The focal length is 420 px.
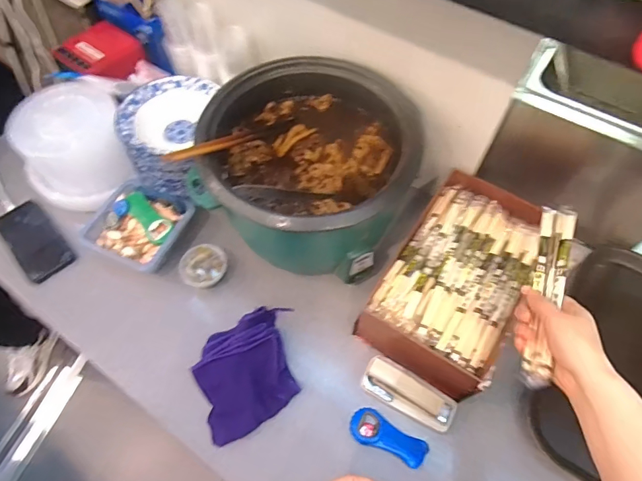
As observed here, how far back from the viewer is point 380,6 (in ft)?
1.817

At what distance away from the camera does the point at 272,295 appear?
0.665 m

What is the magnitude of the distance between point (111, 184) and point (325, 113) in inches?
15.93

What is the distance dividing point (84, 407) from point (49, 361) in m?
0.180

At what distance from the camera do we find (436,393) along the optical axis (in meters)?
0.564

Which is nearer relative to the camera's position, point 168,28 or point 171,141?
point 171,141

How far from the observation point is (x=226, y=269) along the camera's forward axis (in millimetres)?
674

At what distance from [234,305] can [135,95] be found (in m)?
0.365

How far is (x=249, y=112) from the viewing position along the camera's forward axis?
0.605 meters

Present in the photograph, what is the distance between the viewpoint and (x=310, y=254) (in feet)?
1.952

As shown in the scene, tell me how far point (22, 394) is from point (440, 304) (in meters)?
1.323

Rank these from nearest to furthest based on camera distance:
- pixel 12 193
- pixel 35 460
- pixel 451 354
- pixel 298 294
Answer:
pixel 451 354 < pixel 298 294 < pixel 12 193 < pixel 35 460

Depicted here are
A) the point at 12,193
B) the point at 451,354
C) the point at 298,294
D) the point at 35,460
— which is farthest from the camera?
the point at 35,460

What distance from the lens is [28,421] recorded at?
123.8 cm

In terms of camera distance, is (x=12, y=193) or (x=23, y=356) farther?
(x=23, y=356)

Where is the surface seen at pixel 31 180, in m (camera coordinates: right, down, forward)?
(-0.499, -0.104, 0.724)

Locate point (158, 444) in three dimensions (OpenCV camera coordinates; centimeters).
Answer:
(-50.0, 62.5, 128.9)

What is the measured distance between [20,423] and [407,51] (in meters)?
1.447

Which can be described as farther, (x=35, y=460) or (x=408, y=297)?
(x=35, y=460)

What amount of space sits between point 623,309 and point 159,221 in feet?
2.357

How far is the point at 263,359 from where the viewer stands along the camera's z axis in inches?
23.15

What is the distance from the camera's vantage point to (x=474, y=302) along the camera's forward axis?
0.585 metres

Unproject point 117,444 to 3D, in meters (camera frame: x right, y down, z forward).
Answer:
(-0.625, 0.627, 1.289)
